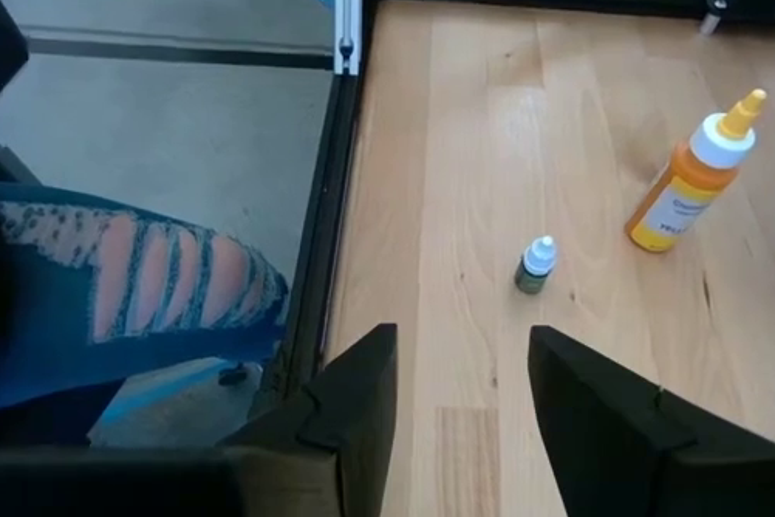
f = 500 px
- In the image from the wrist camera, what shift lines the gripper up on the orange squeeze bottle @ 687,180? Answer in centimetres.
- right: 13.6 cm / up: 0.1 cm
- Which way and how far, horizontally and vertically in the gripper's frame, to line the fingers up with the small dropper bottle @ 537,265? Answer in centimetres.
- right: 5.5 cm / down: 4.7 cm
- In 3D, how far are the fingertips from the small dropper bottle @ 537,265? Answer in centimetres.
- approximately 18.9 cm
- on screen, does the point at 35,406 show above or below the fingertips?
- below
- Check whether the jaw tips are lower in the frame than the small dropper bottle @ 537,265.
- yes
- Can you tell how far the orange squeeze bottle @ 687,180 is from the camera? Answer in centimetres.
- approximately 27.7 cm
